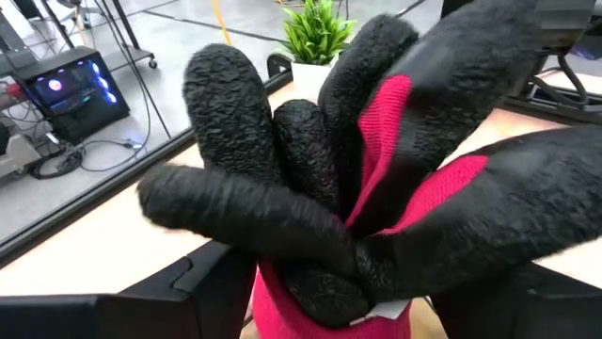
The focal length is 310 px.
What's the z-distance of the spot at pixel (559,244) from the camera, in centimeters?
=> 5.0 cm
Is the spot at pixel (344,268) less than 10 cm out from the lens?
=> yes
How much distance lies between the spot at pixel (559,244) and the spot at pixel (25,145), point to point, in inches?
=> 98.1 in
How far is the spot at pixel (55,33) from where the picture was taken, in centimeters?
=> 256.3 cm
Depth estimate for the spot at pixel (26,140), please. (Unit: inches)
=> 72.6 in
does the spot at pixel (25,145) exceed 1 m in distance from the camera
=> yes
